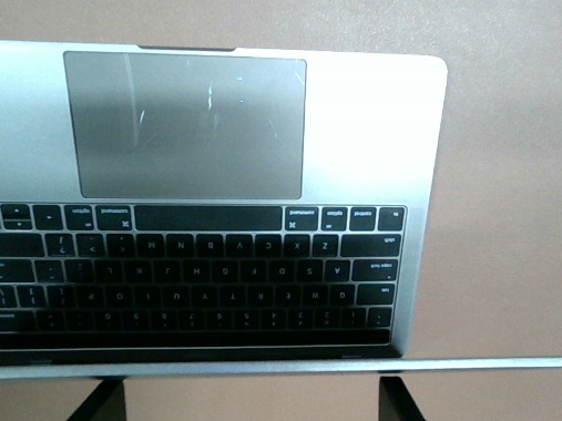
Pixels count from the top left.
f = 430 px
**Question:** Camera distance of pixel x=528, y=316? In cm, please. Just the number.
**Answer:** 32.0

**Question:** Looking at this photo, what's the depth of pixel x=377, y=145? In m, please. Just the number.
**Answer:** 0.268

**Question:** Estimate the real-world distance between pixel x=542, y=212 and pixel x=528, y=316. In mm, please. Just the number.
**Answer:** 83

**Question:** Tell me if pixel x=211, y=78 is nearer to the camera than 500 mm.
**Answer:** Yes.

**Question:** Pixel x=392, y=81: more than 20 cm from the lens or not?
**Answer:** Yes.

